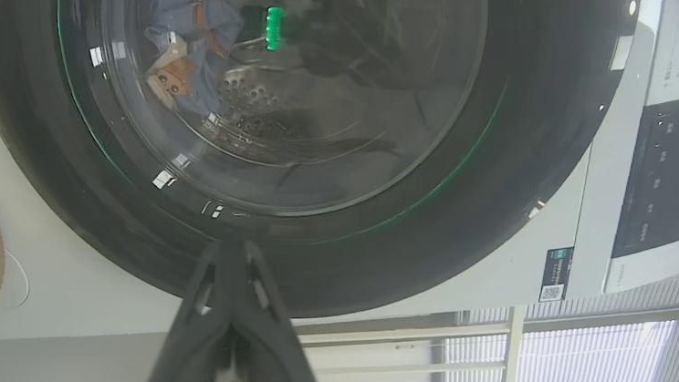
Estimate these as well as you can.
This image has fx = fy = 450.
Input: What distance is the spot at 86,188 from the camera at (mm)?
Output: 349 mm
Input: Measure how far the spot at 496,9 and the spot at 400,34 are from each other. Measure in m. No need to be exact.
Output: 0.07 m
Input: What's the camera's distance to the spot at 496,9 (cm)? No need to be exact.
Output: 35 cm
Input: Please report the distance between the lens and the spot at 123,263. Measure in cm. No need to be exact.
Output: 39 cm
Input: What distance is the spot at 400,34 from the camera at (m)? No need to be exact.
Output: 0.37 m
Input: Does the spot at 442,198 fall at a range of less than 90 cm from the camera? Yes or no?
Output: yes
